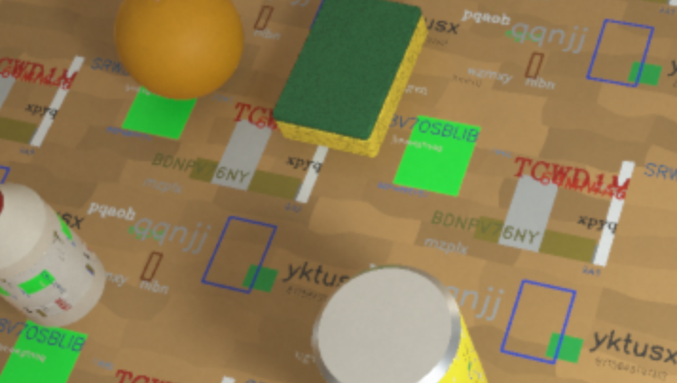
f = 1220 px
**Question:** From the camera, how far is the can at x=402, y=364? (Unit: mm)
**Answer:** 579mm, roughly.

**Question:** Depth ordering question: point x=217, y=82 in front of point x=406, y=325 relative to the camera?
**Answer:** No.

**Question:** between point x=657, y=226 and point x=429, y=332 which is further from camera
**Answer:** It would be point x=657, y=226.

